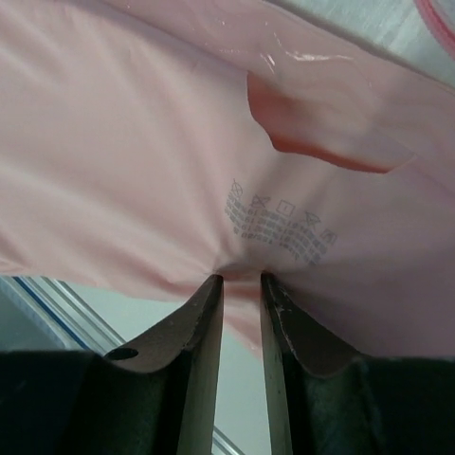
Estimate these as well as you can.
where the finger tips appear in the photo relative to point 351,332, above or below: Above.
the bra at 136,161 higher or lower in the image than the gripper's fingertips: Higher.
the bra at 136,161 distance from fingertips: 6 centimeters.
